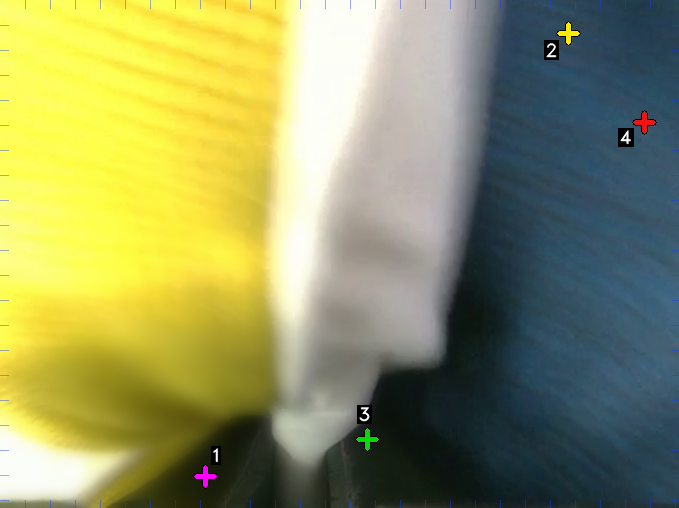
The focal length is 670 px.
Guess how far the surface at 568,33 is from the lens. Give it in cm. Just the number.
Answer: 11.1
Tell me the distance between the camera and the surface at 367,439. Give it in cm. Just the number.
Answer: 10.1
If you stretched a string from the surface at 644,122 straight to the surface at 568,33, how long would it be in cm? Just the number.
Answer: 1.9
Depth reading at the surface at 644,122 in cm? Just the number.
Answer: 10.9
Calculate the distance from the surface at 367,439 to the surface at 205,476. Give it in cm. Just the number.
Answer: 2.6
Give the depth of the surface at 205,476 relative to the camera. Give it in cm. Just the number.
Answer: 8.7
